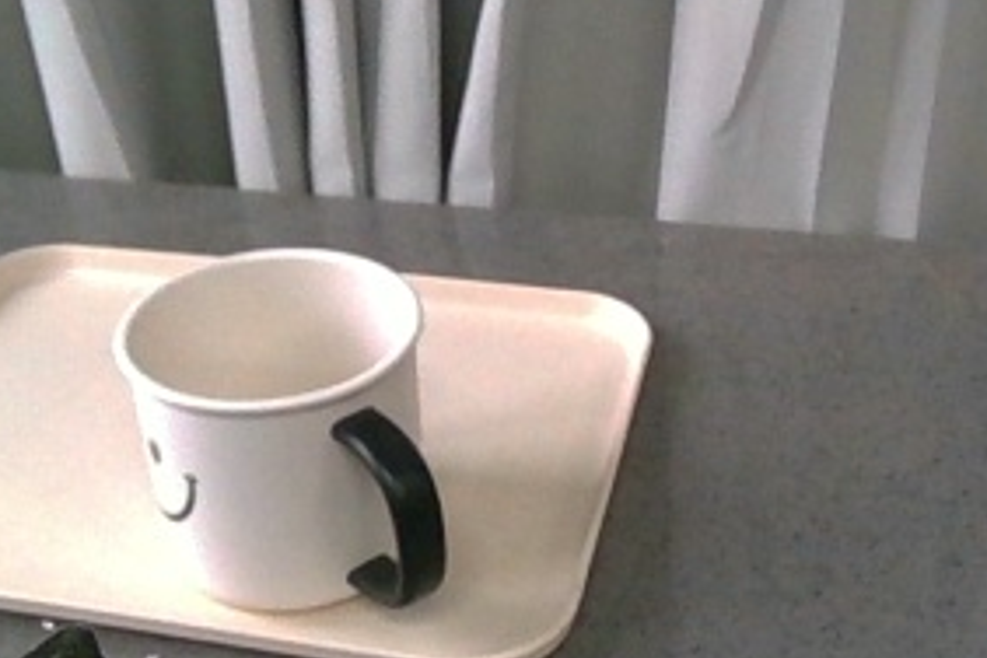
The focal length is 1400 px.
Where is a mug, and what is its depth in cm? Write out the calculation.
Location: (264, 362)
Opposite edges: (260, 254), (295, 606)
Span in pixels = √((295 - 260)² + (606 - 254)²) = 354 px
Physical span ≈ 11.8 cm
Distance from the camera = focal length · physical span / span in pixels = 1400 · 11.8 / 354 = 46.7 cm
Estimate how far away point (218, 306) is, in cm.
46.8
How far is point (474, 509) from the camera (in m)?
0.490
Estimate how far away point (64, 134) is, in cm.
72.6
